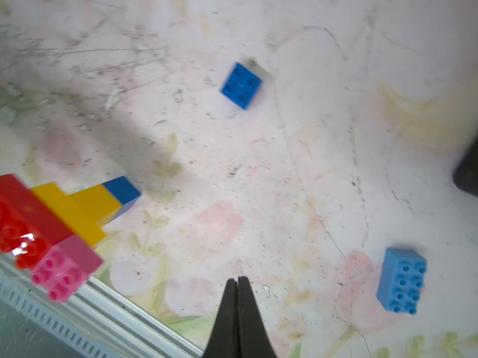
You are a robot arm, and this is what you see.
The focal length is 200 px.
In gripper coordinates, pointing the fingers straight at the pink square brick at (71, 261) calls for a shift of 11.9 cm left and 2.9 cm down.
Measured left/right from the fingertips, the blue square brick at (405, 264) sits 18.1 cm right.
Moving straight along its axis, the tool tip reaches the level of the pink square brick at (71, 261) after 4.0 cm.
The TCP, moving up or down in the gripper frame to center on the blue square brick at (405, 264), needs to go 8.7 cm down.
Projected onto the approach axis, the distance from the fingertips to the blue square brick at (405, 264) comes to 9.1 cm.
